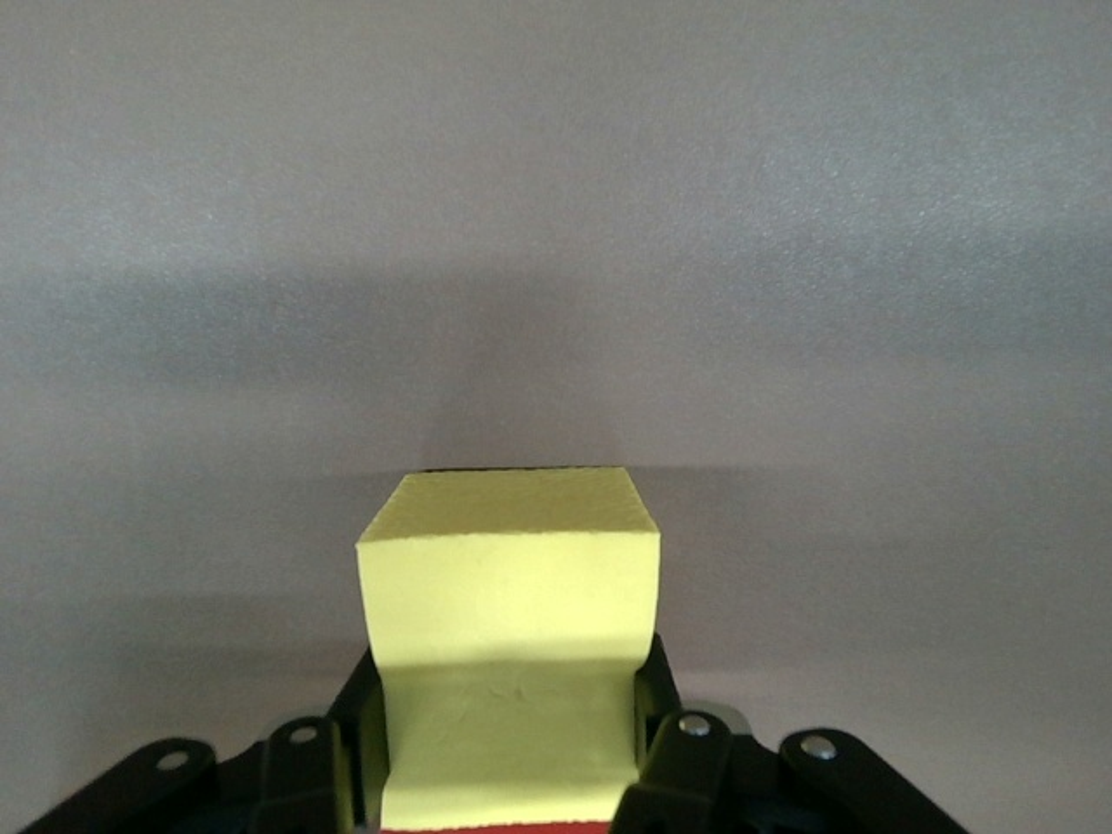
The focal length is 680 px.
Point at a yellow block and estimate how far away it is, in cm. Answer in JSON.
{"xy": [508, 581], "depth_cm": 13.0}
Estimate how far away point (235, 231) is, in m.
0.178
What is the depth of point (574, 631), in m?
0.133
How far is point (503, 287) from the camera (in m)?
0.179
